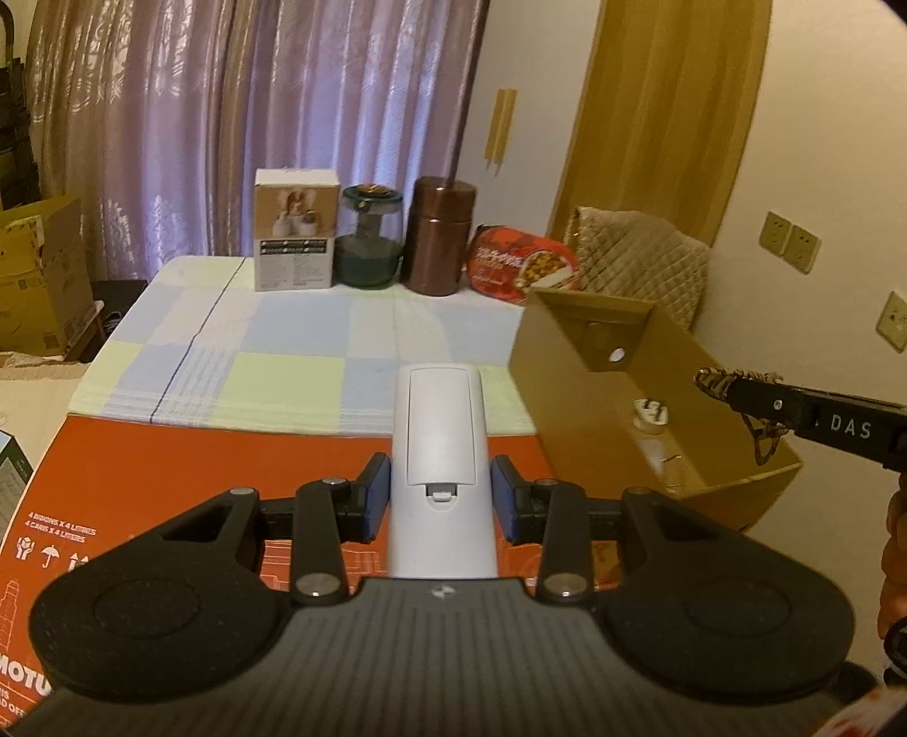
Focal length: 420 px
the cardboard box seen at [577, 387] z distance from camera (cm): 40.4
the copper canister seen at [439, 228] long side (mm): 205
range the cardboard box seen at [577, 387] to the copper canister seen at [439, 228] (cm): 40.1
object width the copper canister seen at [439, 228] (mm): 106
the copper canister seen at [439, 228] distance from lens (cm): 68.6
